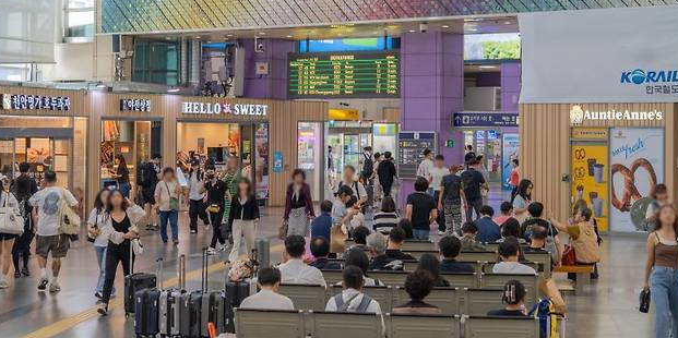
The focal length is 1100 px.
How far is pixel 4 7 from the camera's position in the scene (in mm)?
28633

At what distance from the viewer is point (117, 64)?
1156 inches

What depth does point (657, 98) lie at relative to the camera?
11.9 meters

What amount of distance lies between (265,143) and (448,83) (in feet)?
18.4

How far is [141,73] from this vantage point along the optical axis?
3041 cm

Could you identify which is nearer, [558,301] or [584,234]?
[558,301]

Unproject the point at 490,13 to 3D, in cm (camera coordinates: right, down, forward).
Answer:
(325, -334, 2359)

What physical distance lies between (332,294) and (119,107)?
54.0ft

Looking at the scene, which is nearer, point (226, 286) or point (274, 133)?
point (226, 286)

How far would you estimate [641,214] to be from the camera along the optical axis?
60.3ft

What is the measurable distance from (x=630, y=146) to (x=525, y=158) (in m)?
2.12

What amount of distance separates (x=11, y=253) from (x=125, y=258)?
3.72 m

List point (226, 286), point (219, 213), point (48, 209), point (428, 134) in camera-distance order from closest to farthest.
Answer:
point (226, 286) < point (48, 209) < point (219, 213) < point (428, 134)

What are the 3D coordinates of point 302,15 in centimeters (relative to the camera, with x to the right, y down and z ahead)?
(-86, -368, 2636)

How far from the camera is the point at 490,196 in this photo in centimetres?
3605

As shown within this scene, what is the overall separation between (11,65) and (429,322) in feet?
81.5

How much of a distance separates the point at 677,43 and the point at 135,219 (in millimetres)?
6517

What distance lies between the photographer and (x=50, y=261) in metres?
17.8

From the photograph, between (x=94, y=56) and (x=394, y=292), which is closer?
(x=394, y=292)

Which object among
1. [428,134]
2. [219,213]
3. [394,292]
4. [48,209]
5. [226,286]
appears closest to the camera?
[394,292]

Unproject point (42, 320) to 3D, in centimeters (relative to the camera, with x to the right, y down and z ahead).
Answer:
(-335, 171, 1241)

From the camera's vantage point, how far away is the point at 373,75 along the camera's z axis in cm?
2854

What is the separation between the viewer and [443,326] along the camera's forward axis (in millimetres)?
7789
